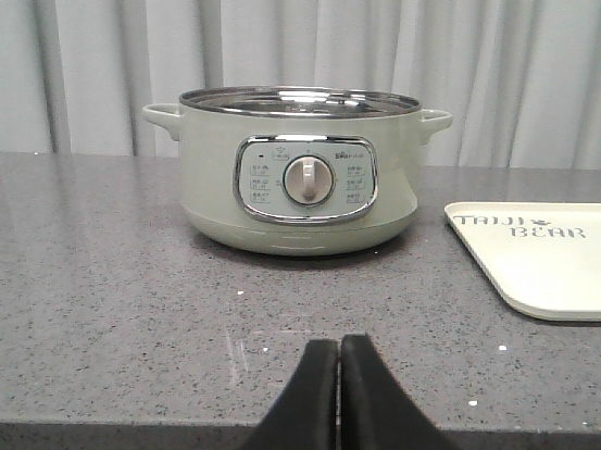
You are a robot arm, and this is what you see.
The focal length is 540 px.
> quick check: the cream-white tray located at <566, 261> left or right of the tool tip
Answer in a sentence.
That's right.
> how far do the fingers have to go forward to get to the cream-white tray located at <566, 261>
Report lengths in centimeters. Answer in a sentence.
That'd be 35.0 centimetres.
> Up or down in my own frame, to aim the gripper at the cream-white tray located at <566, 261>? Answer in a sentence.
You'd move down.
